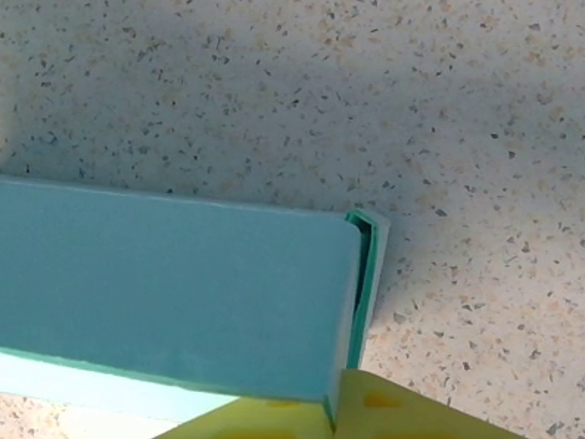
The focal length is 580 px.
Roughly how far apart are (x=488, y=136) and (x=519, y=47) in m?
0.03

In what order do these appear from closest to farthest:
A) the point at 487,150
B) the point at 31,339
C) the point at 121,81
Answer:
1. the point at 31,339
2. the point at 487,150
3. the point at 121,81

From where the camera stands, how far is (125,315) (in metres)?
0.08

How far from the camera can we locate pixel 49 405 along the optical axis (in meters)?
0.23

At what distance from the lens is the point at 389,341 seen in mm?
201

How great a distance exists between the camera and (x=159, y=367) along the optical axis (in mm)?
79

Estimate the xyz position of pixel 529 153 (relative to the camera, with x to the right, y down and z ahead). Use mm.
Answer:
(81, -22, 192)

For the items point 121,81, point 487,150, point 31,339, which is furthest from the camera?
point 121,81

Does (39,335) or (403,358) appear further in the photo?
(403,358)

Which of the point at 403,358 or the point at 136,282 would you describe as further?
the point at 403,358

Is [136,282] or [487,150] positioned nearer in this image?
[136,282]

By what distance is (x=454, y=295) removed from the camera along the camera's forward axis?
197 mm

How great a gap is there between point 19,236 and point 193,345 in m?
0.04

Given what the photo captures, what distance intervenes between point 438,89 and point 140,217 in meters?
0.13

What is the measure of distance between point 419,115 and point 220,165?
0.07 m

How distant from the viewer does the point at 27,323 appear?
0.09 m

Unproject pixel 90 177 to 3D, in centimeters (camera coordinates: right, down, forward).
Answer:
(-7.6, -1.6, 22.3)

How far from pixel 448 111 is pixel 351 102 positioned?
0.03 metres

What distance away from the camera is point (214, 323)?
83mm

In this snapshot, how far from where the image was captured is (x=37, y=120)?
227mm

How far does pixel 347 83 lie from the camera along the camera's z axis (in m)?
0.20

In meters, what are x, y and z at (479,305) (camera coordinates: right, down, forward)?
(0.064, 0.029, 0.196)

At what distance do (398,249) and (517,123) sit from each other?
60 mm
